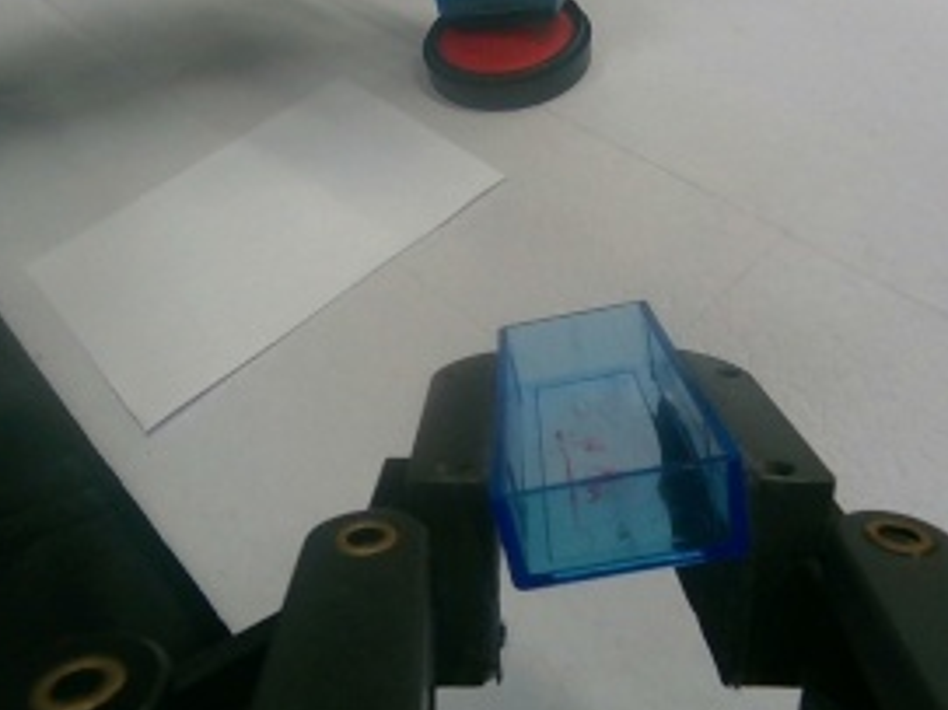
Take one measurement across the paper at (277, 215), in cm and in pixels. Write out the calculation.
True size: about 14.5 cm
Edge pixels: (88, 349), (411, 121)
Size in the image = sqrt((411 - 88)^2 + (349 - 121)^2) = 395 px
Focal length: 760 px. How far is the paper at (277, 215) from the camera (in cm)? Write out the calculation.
Distance = focal length * true size / size in the image = 760 * 14.5 / 395 = 27.9 cm
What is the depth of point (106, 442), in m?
0.23
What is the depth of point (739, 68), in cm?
29.8
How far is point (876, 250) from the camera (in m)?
0.24
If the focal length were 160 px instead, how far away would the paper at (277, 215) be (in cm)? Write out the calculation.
Distance = focal length * true size / size in the image = 160 * 14.5 / 395 = 5.9 cm
